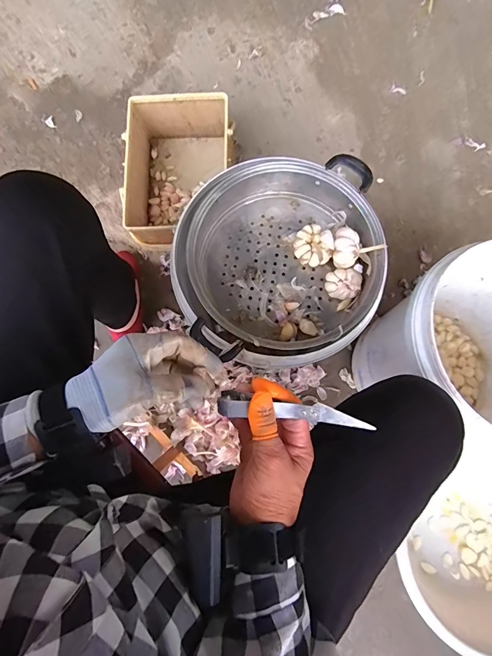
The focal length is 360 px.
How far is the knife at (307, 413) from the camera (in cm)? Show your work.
Opposite edges: (218, 410), (370, 424)
Real span across the view ≈ 14.3 cm
Span in the image = √((370 - 218)² + (424 - 410)²) = 153 px
Depth = focal length · real span / span in the image = 360 · 14.3 / 153 = 33.6 cm
